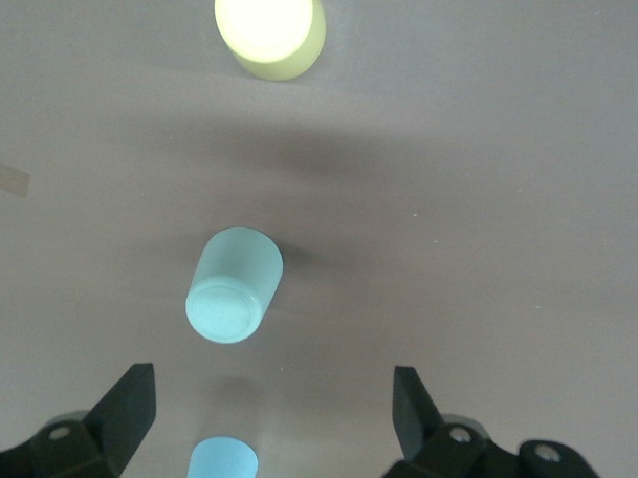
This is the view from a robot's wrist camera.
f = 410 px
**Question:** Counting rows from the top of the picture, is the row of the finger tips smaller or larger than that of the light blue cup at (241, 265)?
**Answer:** The row number is larger for the finger tips.

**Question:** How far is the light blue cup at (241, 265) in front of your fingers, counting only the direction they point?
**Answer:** Around 14.8 centimeters forward.

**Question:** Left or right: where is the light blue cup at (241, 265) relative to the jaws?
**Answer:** Confirmed: left.

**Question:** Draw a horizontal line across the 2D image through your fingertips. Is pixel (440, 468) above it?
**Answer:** No.

